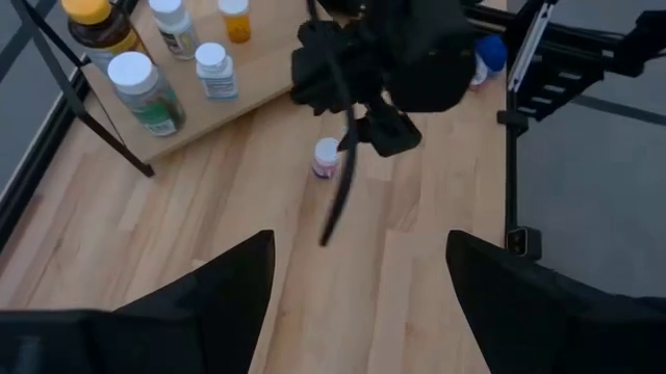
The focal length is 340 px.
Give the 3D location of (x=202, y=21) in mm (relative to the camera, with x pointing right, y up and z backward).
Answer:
(-227, 290, -572)

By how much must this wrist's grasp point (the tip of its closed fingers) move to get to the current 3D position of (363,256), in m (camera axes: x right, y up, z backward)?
(0.033, -0.081, -0.406)

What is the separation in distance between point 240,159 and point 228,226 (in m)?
0.112

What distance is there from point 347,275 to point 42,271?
42.1 cm

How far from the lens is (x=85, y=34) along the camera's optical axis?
415 mm

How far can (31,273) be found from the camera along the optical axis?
45.4 cm

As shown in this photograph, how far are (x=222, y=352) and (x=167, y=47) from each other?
603mm

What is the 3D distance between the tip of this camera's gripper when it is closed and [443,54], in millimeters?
176

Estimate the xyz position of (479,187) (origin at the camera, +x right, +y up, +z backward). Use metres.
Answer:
(0.248, 0.005, -0.579)

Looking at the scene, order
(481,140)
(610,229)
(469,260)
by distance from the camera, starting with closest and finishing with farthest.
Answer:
(469,260), (481,140), (610,229)

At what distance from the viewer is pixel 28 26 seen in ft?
1.251

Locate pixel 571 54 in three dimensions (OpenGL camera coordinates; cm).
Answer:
(48.9, 28.2, -69.0)

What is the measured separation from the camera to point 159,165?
1.721 ft

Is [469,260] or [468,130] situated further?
[468,130]

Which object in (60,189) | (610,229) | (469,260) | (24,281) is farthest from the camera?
(610,229)

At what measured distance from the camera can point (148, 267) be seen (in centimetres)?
47.3

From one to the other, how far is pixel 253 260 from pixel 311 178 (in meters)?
0.466

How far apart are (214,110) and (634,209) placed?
6.419 ft

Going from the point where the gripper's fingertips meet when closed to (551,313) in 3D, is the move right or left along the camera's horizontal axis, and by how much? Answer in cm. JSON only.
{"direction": "right", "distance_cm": 3.1}

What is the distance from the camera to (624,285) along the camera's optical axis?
57.52 inches

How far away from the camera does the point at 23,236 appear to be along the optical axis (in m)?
0.468

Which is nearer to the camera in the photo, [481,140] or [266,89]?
[266,89]

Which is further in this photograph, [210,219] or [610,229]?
[610,229]

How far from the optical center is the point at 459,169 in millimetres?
586

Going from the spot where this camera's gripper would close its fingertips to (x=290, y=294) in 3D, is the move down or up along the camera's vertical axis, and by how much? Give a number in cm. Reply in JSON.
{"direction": "down", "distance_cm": 13.1}

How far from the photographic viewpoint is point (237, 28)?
536 mm

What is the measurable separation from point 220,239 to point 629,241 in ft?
6.070
